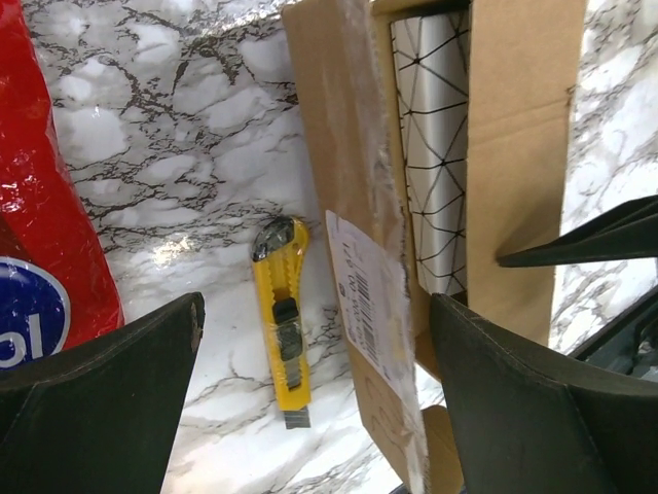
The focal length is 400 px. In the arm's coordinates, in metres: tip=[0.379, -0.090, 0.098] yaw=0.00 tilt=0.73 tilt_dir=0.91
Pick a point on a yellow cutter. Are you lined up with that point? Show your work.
Yellow cutter: at (282, 242)
Where the gripper would land if lowered straight down: (251, 247)
Gap right in the image ≈ 0.016 m
Gap up in the image ≈ 0.001 m
Image right, in the arm's axes = (cos(yaw), sin(yaw)) = (cos(0.00), sin(0.00)) = (1.000, 0.000)
Image up, in the arm's axes = (-sin(yaw), cos(yaw)) = (0.000, 1.000)
Move = gap right · image right + gap up · image up = 0.016 · (1.000, 0.000) + 0.001 · (0.000, 1.000) = (0.016, 0.001) m
New position = tip + move = (0.379, -0.090) + (0.016, 0.001) = (0.395, -0.089) m
Distance to move = √(0.016² + 0.001²) = 0.016 m
Lined up (within 0.02 m)? 0.016 < 0.02, so yes
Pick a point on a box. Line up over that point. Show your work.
Box: at (524, 40)
Where the gripper would land if lowered straight down: (251, 247)
Gap right in the image ≈ 0.108 m
Gap up in the image ≈ 0.097 m
Image right, in the arm's axes = (cos(yaw), sin(yaw)) = (cos(0.00), sin(0.00)) = (1.000, 0.000)
Image up, in the arm's axes = (-sin(yaw), cos(yaw)) = (0.000, 1.000)
Move = gap right · image right + gap up · image up = 0.108 · (1.000, 0.000) + 0.097 · (0.000, 1.000) = (0.108, 0.097) m
New position = tip + move = (0.379, -0.090) + (0.108, 0.097) = (0.487, 0.007) m
Distance to move = √(0.108² + 0.097²) = 0.145 m
Lined up before the move (within 0.02 m)? 0.145 ≥ 0.02, so no
